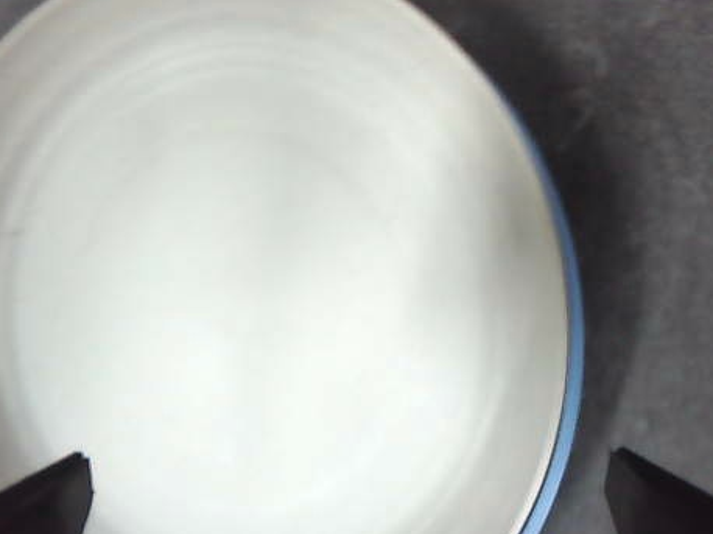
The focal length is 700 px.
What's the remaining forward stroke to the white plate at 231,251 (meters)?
Approx. 0.11 meters.
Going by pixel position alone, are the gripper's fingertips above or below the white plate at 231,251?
Below.
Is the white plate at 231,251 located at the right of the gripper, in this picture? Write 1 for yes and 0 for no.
0
